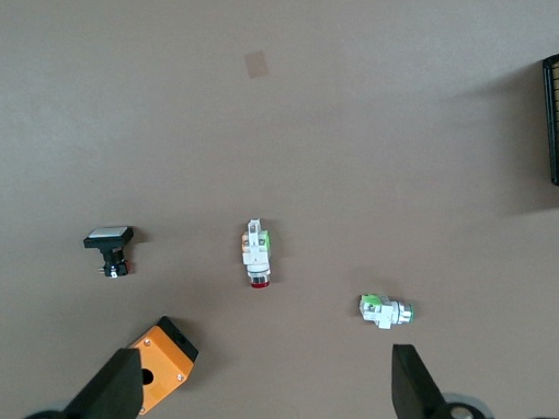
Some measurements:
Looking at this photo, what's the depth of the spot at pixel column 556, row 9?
Approximately 19.2 inches.
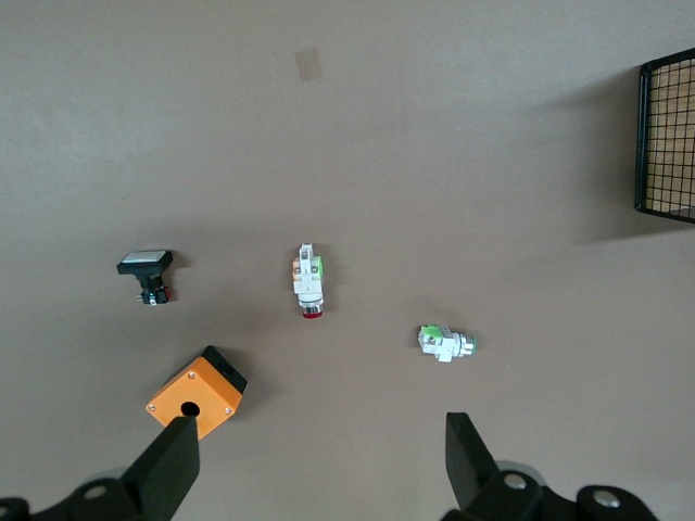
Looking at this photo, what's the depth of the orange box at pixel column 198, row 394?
Approximately 18.4 inches.
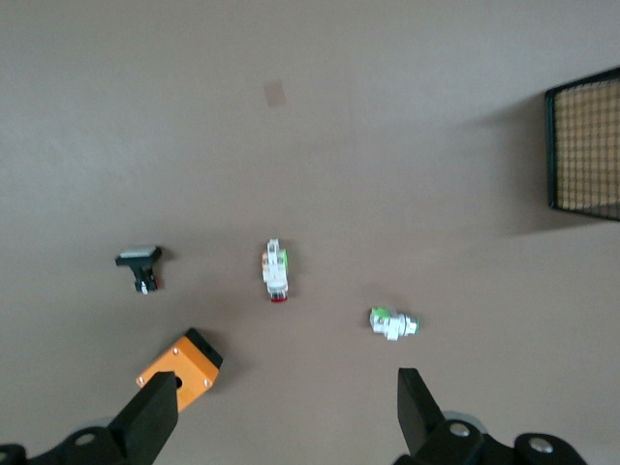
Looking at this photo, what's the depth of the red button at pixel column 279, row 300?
Approximately 20.1 inches.
